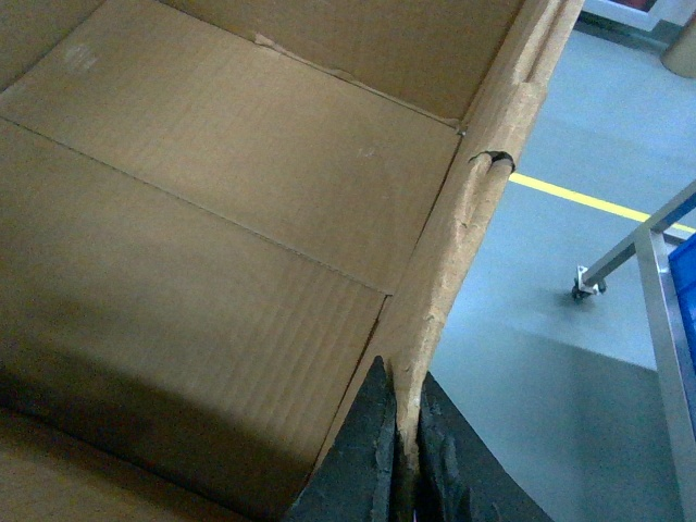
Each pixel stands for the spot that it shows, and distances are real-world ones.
Distance between pixel x=287, y=413 and pixel x=214, y=345 please -> 57mm
Is the gap between the camera and pixel x=233, y=474 smaller than 400mm? -> Yes
From the camera, how far is pixel x=287, y=413? -> 241mm
What's the distance between pixel x=187, y=355 and pixel x=48, y=360? -> 75mm
From the camera, how far is pixel x=48, y=360? -> 239mm
Guess how far pixel x=129, y=448 is from the lens. -> 229mm
What's the z-distance of pixel x=214, y=345 from the camera? -> 251mm
